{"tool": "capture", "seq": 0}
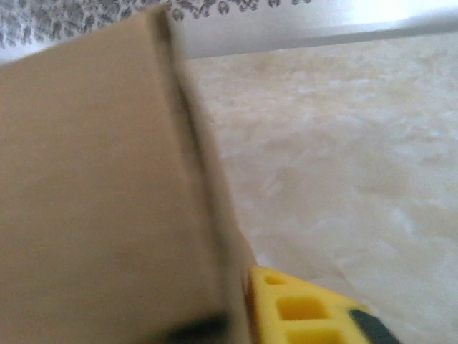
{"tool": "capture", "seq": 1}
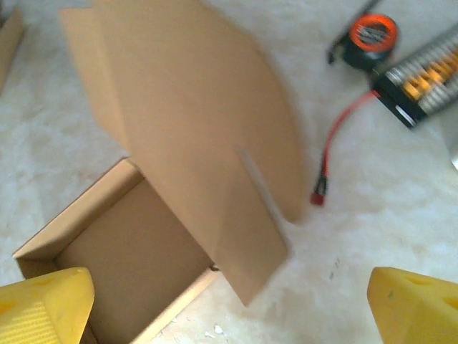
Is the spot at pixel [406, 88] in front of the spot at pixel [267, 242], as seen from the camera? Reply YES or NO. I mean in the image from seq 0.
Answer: NO
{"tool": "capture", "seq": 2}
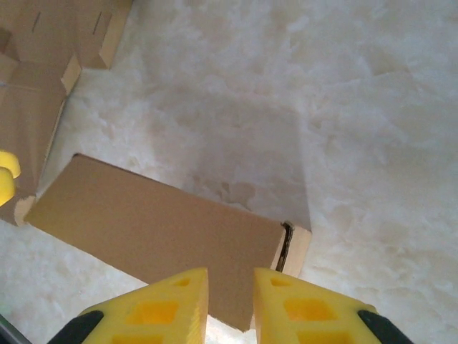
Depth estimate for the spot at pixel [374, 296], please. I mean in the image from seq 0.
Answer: 145 mm
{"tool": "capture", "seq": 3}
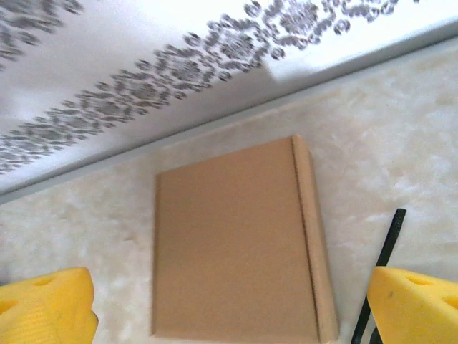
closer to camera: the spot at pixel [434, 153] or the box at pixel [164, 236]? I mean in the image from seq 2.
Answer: the box at pixel [164, 236]
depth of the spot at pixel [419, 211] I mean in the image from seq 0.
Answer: 168 mm
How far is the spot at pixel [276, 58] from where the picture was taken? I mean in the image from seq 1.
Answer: 361 mm
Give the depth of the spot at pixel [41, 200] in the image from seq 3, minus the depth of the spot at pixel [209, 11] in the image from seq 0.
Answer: 156 mm
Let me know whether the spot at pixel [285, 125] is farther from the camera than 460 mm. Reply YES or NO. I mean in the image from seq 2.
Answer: NO
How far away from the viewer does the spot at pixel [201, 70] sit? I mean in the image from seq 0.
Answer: 332 mm
